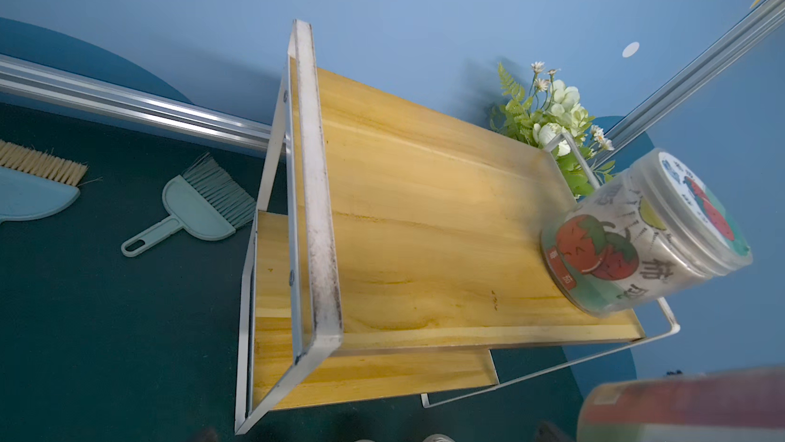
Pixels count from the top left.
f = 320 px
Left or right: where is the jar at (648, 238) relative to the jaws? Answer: right
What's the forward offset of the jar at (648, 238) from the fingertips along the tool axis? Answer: 112 mm
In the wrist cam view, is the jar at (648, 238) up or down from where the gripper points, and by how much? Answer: up 6 mm
